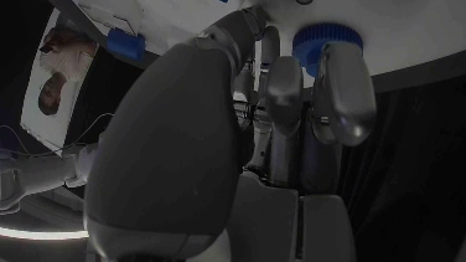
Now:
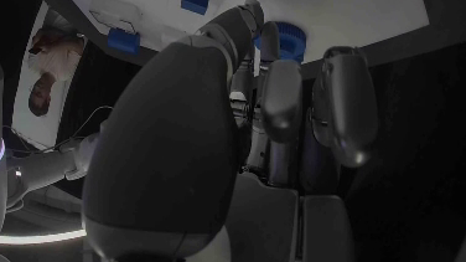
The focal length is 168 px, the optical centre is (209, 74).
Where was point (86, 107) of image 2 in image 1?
[95, 109]
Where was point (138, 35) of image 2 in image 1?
[141, 37]
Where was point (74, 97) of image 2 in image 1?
[85, 99]
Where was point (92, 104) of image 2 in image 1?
[102, 107]
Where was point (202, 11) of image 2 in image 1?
out of view
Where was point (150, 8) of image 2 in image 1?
[151, 1]
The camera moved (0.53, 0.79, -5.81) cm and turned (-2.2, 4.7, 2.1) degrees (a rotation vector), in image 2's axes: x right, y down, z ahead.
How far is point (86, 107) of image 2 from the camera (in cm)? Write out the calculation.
Same point in image 1: (95, 109)
Lens distortion: too large to triangulate
Depth by eye ≈ 131.3 cm
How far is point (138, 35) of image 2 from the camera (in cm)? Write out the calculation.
Same point in image 1: (141, 37)
Lens distortion: too large to triangulate
Depth by eye ≈ 29.8 cm
